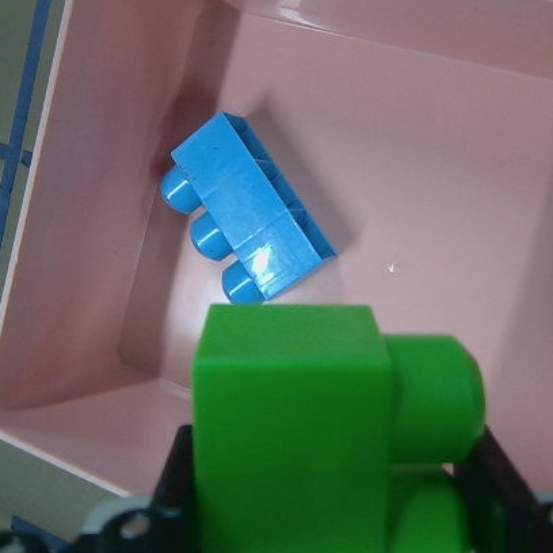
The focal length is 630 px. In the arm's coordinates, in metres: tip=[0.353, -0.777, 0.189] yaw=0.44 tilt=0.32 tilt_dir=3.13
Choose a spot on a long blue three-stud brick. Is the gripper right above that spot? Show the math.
Long blue three-stud brick: pixel (256, 220)
Spot straight below the gripper: (331, 454)
Error right in the picture ≈ -0.070 m
Error up in the picture ≈ 0.066 m
Picture right, in the arm's axes = (cos(yaw), sin(yaw)) = (cos(0.44), sin(0.44)) = (0.905, 0.426)
Picture up, in the arm's axes = (-sin(yaw), cos(yaw)) = (-0.426, 0.905)
Move = error right · picture right + error up · picture up = -0.070 · (0.905, 0.426) + 0.066 · (-0.426, 0.905) = (-0.091, 0.030) m
Goal = tip + move = (0.353, -0.777) + (-0.091, 0.030) = (0.262, -0.747) m
Distance to move = √((-0.091)² + 0.030²) = 0.096 m
Lined up (within 0.02 m)? 0.096 ≥ 0.02, so no
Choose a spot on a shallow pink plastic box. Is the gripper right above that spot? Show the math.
Shallow pink plastic box: pixel (496, 145)
Spot straight below the gripper: (331, 454)
Error right in the picture ≈ 0.048 m
Error up in the picture ≈ 0.100 m
Picture right, in the arm's axes = (cos(yaw), sin(yaw)) = (cos(0.44), sin(0.44)) = (0.905, 0.426)
Picture up, in the arm's axes = (-sin(yaw), cos(yaw)) = (-0.426, 0.905)
Move = error right · picture right + error up · picture up = 0.048 · (0.905, 0.426) + 0.100 · (-0.426, 0.905) = (0.001, 0.111) m
Goal = tip + move = (0.353, -0.777) + (0.001, 0.111) = (0.354, -0.666) m
Distance to move = √(0.001² + 0.111²) = 0.111 m
Lined up (within 0.02 m)? 0.111 ≥ 0.02, so no
